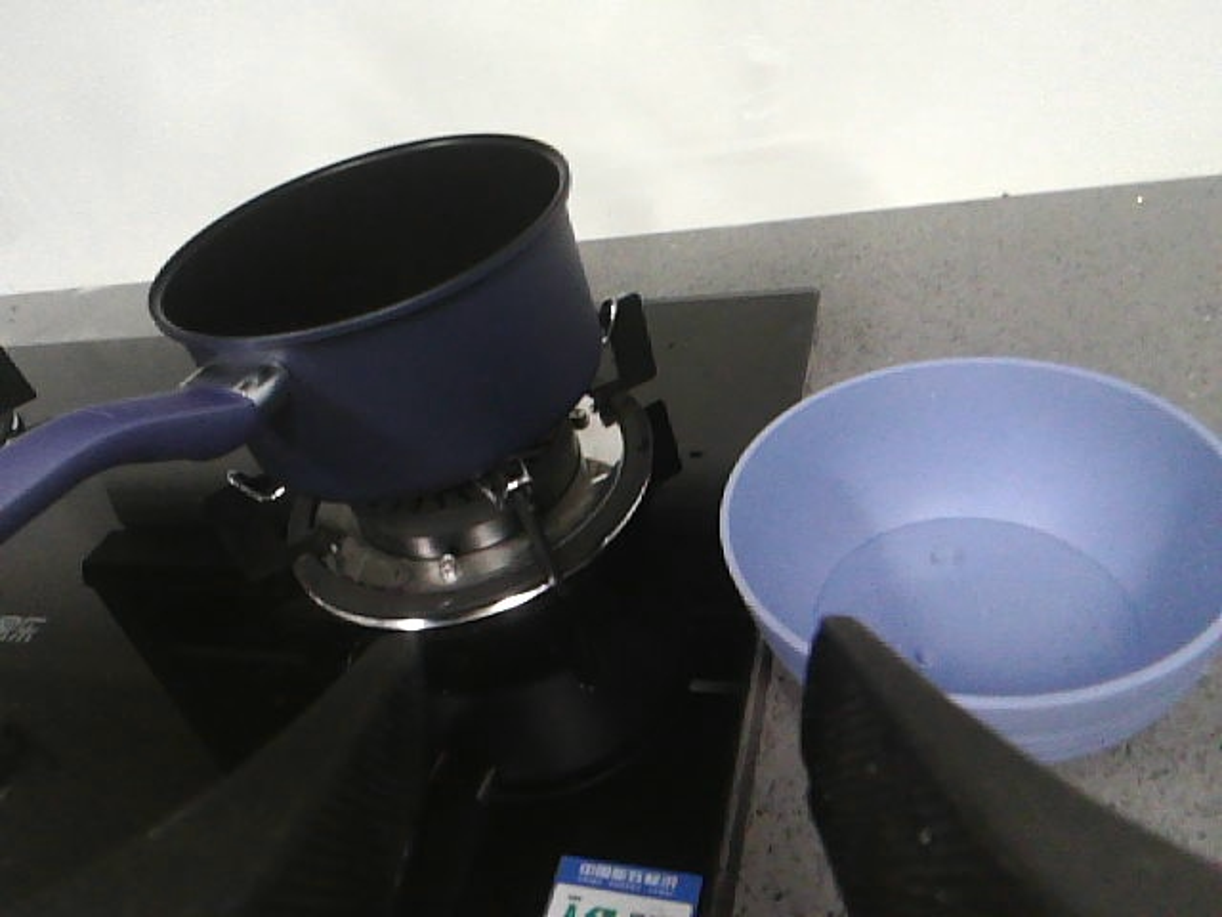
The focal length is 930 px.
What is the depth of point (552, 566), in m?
0.380
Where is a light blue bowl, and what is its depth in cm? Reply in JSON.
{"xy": [1012, 514], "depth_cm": 34.4}
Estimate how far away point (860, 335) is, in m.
0.493
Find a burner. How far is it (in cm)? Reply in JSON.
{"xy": [461, 554], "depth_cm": 40.2}
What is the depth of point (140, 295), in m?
0.763
